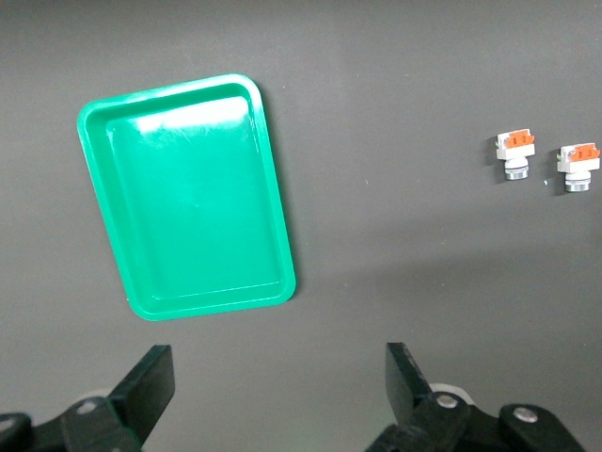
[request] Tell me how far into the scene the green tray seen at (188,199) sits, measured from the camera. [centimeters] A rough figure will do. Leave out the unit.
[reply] 55
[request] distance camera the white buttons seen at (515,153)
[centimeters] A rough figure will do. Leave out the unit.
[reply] 48
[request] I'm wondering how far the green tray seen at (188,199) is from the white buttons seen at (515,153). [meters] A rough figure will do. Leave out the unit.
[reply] 0.46
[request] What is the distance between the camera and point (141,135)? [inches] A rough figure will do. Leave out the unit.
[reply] 21
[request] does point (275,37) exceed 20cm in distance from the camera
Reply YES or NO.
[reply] YES
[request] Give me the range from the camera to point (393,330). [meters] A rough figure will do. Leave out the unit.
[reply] 0.58
